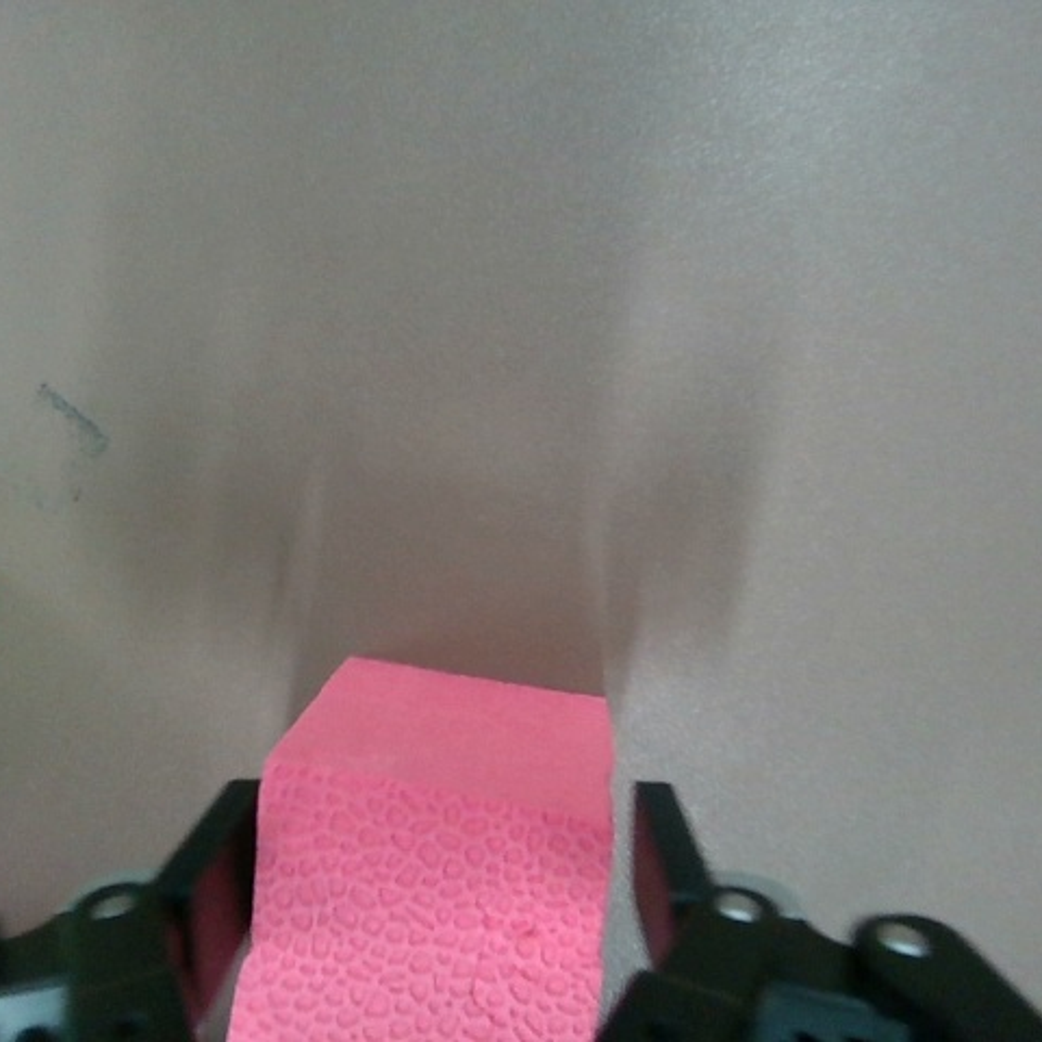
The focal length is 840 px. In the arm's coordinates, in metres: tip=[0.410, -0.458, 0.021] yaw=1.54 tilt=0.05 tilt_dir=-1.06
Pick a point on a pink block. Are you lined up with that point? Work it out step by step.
Pink block: pixel (435, 808)
Where the gripper would land: (449, 848)
Offset right in the image ≈ 0.002 m
Offset up in the image ≈ 0.024 m
Image right, in the arm's axes = (cos(yaw), sin(yaw)) = (cos(1.54), sin(1.54)) = (0.031, 1.000)
Image up, in the arm's axes = (-sin(yaw), cos(yaw)) = (-1.000, 0.031)
Move = offset right × image right + offset up × image up = 0.002 × (0.031, 1.000) + 0.024 × (-1.000, 0.031) = (-0.024, 0.003) m
Goal = tip + move = (0.410, -0.458) + (-0.024, 0.003) = (0.386, -0.455) m
Length of the move = √((-0.024)² + 0.003²) = 0.024 m
Lined up (within 0.02 m)? 0.024 ≥ 0.02, so no
